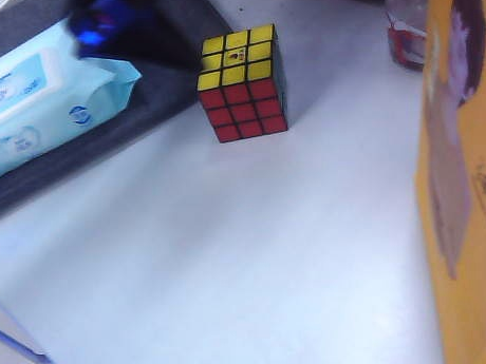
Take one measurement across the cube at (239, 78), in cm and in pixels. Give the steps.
Physical size ~ 8.2 cm
Edges: (232, 31), (248, 138)
Size in pixels = sqrt((248 - 232)**2 + (138 - 31)**2) = 108 px
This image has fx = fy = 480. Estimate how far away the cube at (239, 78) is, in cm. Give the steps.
Distance from the camera = focal length * physical size / size in pixels = 480 * 8.2 / 108 = 36.4 cm
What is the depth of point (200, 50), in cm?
43.5
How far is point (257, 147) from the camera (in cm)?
39.0
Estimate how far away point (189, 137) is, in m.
0.422
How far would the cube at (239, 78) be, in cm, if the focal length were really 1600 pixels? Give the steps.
Distance from the camera = focal length * physical size / size in pixels = 1600 * 8.2 / 108 = 121.5 cm
